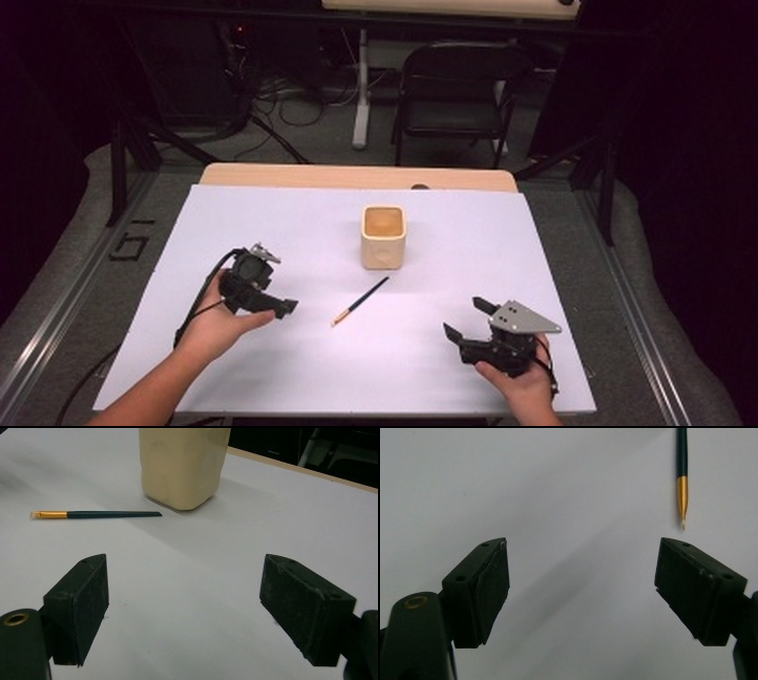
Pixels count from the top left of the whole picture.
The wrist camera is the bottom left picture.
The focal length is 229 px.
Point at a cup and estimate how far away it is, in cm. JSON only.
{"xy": [184, 464], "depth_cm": 23.4}
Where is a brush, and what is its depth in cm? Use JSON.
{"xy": [98, 513], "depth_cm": 26.7}
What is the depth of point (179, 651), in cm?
15.7
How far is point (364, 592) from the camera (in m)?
0.20
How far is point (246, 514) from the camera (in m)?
0.28
